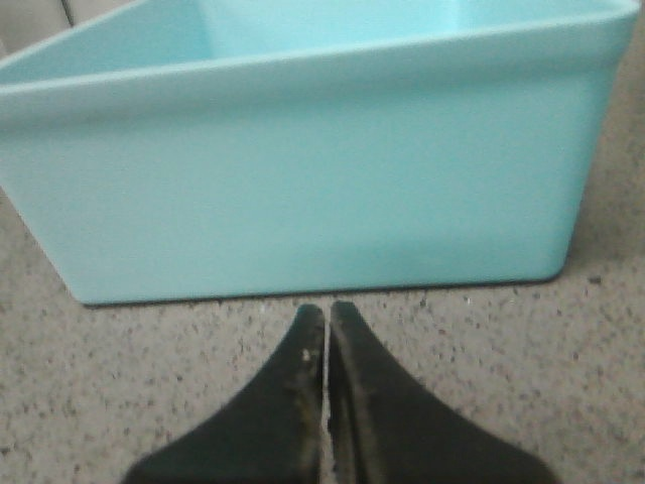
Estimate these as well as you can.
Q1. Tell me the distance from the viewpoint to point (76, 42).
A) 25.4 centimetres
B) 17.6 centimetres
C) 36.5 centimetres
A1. A) 25.4 centimetres

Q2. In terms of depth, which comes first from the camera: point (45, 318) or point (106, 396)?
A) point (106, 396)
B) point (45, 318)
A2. A) point (106, 396)

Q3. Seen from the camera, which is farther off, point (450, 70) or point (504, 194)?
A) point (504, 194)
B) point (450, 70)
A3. A) point (504, 194)

